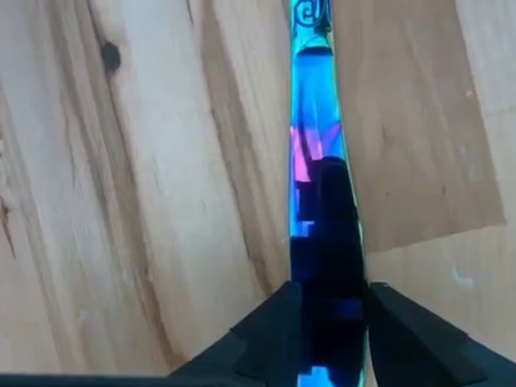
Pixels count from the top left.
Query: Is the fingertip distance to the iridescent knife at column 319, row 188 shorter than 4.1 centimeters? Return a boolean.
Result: true
